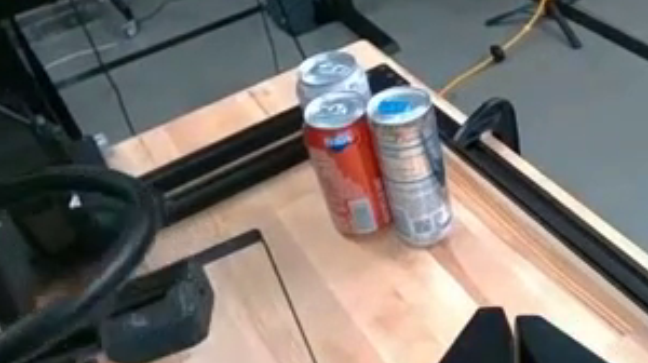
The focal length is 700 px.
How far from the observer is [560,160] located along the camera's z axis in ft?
6.396

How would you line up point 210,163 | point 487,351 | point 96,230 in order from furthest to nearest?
point 210,163 > point 96,230 > point 487,351

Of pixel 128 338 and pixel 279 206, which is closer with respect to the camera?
pixel 128 338

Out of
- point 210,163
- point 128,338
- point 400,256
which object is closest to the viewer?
point 128,338

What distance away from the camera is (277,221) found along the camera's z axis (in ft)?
2.283

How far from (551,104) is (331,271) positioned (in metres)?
1.747

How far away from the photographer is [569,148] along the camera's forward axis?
199.3 cm

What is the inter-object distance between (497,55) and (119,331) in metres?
2.380

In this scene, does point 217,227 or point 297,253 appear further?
point 217,227

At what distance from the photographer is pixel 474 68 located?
245.0cm

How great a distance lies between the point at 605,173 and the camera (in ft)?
6.102

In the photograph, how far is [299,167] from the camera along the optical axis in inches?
29.79

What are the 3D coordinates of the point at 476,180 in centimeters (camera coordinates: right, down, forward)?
(14.9, -0.1, 66.9)

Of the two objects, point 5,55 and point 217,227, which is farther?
point 5,55

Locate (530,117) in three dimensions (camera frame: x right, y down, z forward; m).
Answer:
(0.654, -0.204, 2.155)

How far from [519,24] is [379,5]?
652 mm

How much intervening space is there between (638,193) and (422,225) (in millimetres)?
1388

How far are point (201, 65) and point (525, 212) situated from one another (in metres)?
2.411

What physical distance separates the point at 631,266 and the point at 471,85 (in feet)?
6.295

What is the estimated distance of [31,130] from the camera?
633mm

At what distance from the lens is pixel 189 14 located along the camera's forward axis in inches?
130.25

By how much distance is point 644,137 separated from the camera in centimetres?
194.4

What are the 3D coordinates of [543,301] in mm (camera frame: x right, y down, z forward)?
(175, 96, 535)
